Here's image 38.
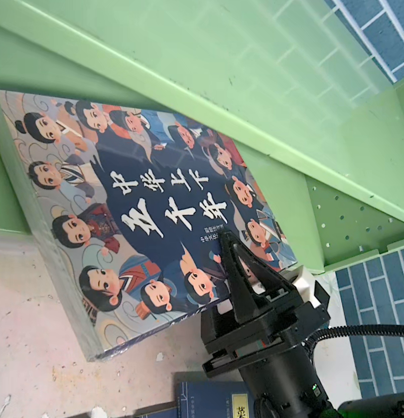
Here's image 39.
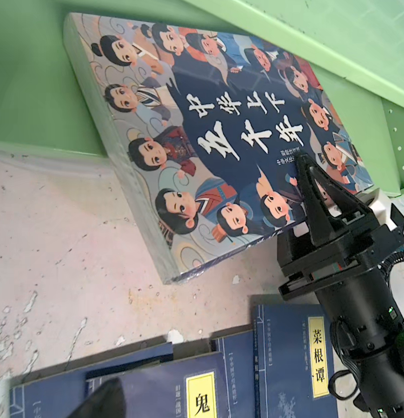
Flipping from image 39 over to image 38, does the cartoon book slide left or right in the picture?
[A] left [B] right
[A]
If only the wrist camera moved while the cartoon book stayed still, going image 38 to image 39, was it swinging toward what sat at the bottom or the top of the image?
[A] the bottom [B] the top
[A]
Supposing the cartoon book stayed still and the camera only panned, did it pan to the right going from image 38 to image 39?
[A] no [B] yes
[A]
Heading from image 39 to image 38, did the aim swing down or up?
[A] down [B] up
[B]
